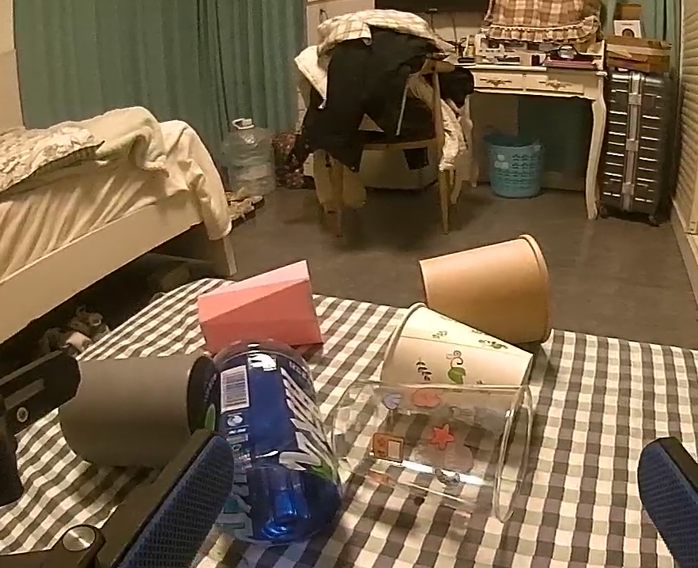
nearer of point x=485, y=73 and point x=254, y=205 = point x=485, y=73
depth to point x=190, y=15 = 3.08 m
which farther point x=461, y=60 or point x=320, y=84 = point x=461, y=60
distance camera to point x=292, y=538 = 0.22 m
